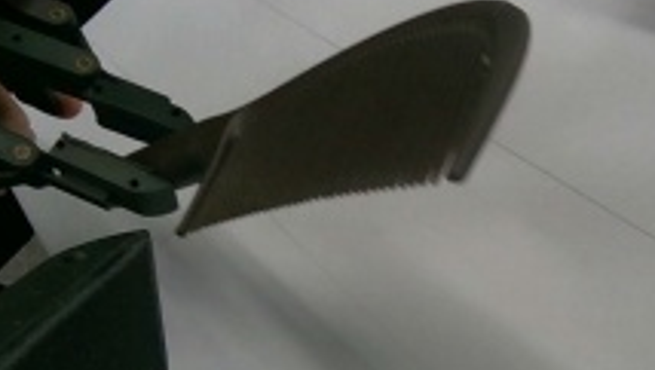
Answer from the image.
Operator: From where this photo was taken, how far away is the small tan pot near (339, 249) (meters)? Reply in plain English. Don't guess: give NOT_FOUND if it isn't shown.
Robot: NOT_FOUND
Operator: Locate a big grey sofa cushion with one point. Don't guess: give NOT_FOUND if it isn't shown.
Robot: NOT_FOUND
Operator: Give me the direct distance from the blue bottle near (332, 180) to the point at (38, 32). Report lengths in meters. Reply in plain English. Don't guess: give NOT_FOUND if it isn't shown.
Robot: NOT_FOUND
